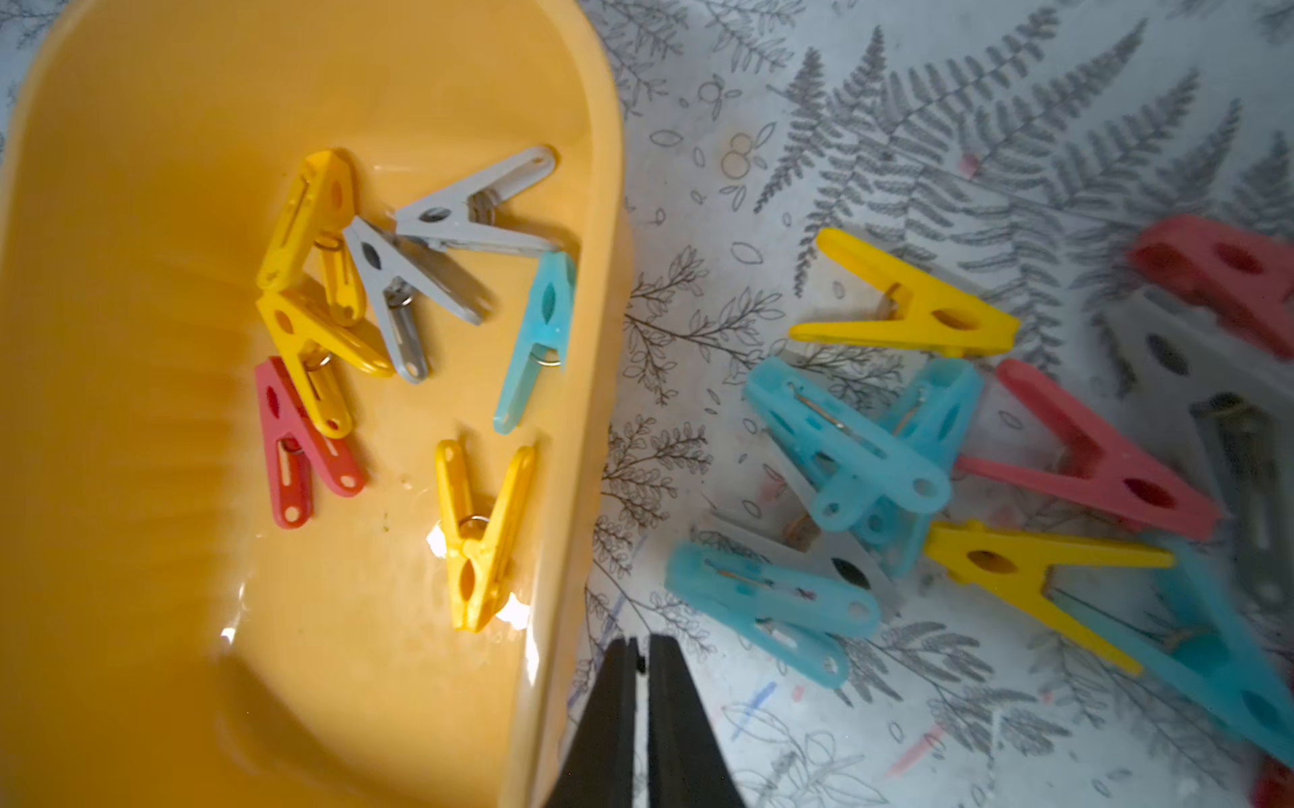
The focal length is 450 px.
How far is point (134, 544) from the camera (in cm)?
15.0
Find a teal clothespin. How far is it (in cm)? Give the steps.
Position in the image: (546, 324)
Edge pixels: (523, 411), (567, 255)
Span in pixels = √((567 - 523)² + (411 - 255)²) = 162 px
True span ≈ 4.9 cm
Depth = focal length · true span / span in pixels = 450 · 4.9 / 162 = 13.6 cm
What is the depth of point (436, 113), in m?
0.143
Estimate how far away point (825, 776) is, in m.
0.134
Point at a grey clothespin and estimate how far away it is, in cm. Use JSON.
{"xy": [447, 220], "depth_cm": 14.7}
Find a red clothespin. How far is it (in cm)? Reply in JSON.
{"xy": [1112, 478], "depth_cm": 11.1}
